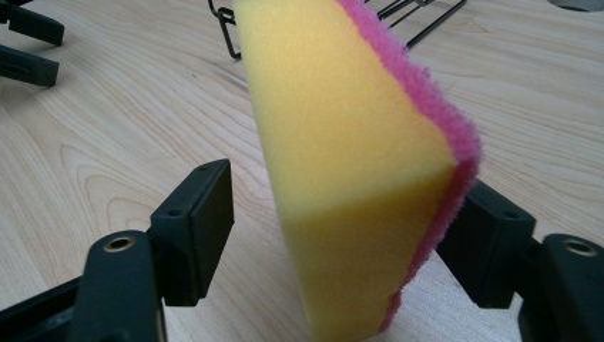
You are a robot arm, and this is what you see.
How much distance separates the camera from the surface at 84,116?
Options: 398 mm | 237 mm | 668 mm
237 mm
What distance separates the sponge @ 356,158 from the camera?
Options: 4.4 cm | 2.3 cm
4.4 cm
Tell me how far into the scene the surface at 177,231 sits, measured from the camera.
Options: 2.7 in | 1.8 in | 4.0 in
2.7 in
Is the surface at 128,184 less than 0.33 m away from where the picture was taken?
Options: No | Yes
Yes
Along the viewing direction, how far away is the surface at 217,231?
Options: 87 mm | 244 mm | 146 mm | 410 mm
87 mm
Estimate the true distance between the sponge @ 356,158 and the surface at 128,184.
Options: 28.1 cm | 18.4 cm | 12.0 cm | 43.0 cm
18.4 cm
